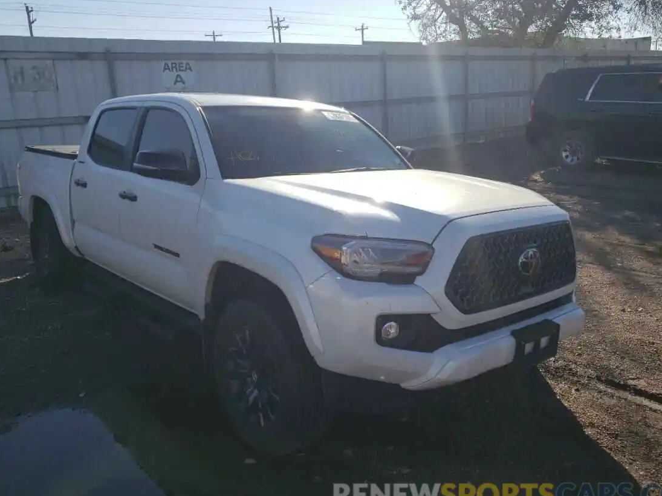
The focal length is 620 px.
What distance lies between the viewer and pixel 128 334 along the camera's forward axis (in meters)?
4.91

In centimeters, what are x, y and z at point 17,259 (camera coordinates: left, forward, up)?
(368, 733, -13)

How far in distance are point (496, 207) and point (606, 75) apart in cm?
1006

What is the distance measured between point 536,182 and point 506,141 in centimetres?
644

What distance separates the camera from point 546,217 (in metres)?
3.25

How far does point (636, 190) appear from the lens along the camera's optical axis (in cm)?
1011

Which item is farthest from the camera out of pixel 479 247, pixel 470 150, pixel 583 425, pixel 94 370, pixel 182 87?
pixel 470 150

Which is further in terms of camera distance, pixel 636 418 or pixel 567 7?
pixel 567 7

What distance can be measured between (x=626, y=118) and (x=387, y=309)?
33.6ft

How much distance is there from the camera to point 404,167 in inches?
178

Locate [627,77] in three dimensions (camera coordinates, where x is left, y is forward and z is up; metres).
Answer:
(-5.47, 11.23, 3.14)

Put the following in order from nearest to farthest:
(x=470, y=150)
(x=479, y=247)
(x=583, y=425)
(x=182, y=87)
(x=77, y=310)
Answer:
(x=479, y=247), (x=583, y=425), (x=77, y=310), (x=182, y=87), (x=470, y=150)

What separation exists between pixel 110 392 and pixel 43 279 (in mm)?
2500

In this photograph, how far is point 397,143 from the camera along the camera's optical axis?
14.6m

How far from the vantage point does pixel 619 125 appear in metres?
11.3

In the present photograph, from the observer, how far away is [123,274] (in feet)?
15.1

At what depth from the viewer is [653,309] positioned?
16.3ft

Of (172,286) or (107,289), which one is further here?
(107,289)

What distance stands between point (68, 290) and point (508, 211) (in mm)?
4490

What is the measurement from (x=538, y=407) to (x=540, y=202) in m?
1.20

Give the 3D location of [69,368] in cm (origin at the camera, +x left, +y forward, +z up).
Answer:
(181, 433, -84)

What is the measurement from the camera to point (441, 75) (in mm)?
15524

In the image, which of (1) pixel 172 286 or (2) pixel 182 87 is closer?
(1) pixel 172 286
